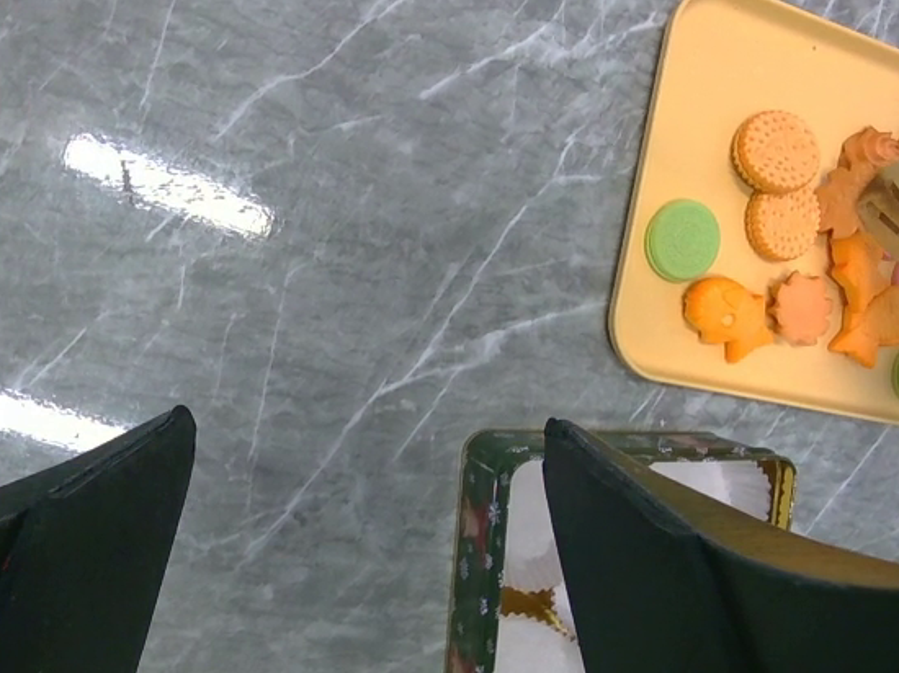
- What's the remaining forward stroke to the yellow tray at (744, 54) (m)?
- Approximately 0.288 metres
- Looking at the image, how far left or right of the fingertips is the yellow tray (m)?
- Right: 0.206 metres
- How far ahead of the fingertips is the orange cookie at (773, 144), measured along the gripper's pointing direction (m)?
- Approximately 0.241 metres
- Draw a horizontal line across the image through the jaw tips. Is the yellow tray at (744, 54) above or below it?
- Above
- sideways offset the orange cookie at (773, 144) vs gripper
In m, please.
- Right: 0.219 metres
